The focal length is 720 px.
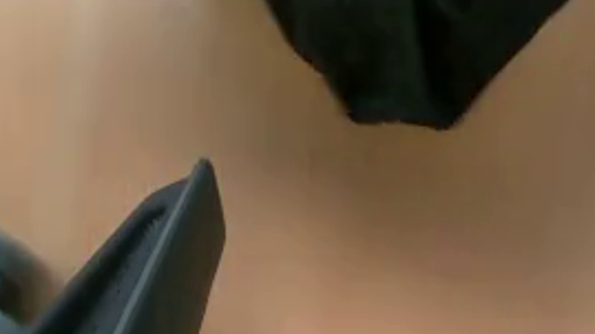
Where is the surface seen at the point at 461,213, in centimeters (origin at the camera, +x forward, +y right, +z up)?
(67.2, 15.8, -4.4)

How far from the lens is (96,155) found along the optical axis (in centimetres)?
70.9

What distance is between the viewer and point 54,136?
714mm

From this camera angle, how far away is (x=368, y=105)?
1.341 ft

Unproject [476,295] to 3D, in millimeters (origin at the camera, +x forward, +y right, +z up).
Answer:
(667, 173, -123)

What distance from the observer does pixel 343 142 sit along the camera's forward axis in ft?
2.265

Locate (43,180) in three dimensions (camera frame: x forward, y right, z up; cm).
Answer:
(71.3, -22.8, -1.4)

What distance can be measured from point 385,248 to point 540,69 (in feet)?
0.746

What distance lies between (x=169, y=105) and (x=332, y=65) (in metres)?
0.337

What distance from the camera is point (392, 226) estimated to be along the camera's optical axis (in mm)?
681

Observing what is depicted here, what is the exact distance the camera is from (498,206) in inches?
26.29

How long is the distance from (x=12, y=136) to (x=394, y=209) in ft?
1.173

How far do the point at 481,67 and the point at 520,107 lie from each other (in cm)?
30.4

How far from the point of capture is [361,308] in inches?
26.81

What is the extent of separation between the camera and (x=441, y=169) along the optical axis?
0.677m

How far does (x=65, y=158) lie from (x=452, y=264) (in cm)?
37.3

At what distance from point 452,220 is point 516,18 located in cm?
34.0

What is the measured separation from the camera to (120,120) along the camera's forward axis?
2.325 feet
